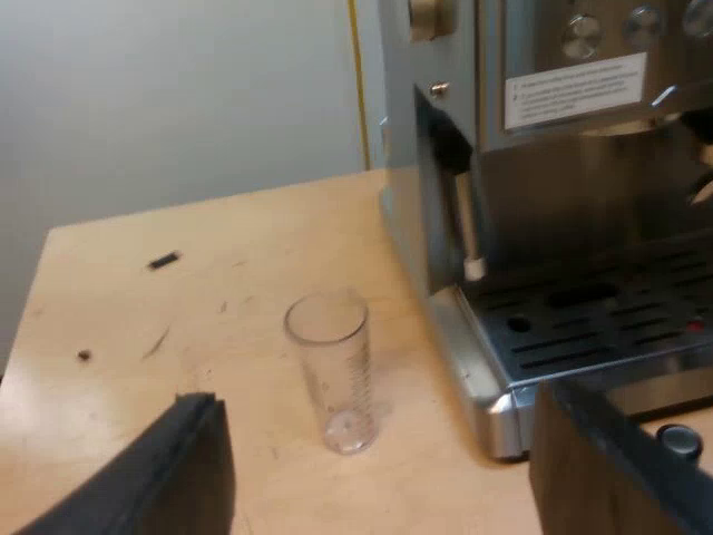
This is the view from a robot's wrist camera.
Input: Report the depth value at the small dark scrap seen at (163, 261). Answer in cm. Leave out the unit.
Output: 68.7
Input: Is it more than 30cm from the camera to the espresso machine seen at (535, 167)? Yes or no?
Output: Yes
Input: The spot at (668, 146) and the table seen at (223, 256): how much farther off is the second one, in cm? Leave out the unit.
Output: 18.9
Input: Can you tell if the spot at (361, 112) is more than 50cm away from the camera? Yes or no?
Output: Yes
